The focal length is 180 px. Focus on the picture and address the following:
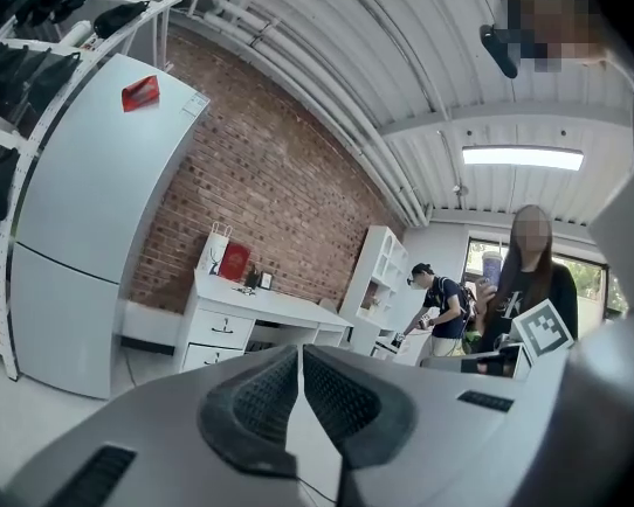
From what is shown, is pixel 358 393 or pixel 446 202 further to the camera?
pixel 446 202

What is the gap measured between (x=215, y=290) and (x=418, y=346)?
8.978ft

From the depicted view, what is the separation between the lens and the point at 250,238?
4.377ft

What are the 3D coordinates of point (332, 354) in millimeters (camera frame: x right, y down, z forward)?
(10, 57, 91)

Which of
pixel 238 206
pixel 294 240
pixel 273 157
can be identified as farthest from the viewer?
pixel 294 240

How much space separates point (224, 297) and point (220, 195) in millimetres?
782

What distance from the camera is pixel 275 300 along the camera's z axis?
1165 mm

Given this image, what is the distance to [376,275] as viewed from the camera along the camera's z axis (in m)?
2.074

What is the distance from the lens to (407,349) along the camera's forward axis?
1.664 m

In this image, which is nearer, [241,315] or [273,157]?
[241,315]

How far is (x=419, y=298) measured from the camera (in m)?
2.508

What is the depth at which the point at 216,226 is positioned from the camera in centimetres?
114.6

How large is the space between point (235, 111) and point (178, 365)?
1778mm

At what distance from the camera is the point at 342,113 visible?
4.685 feet

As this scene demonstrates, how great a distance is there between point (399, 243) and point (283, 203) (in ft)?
5.779

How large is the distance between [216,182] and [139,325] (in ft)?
3.796

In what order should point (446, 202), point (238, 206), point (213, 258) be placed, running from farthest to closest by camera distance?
point (446, 202), point (238, 206), point (213, 258)

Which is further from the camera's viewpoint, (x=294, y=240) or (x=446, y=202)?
(x=446, y=202)

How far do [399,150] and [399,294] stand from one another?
209.6 cm

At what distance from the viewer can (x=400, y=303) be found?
2633 mm

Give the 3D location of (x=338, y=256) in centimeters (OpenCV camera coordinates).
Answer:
(25.2, 3.3, 204.7)

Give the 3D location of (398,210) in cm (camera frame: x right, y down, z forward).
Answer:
(138.1, -72.4, 287.2)

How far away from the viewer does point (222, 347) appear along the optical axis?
75.9 cm
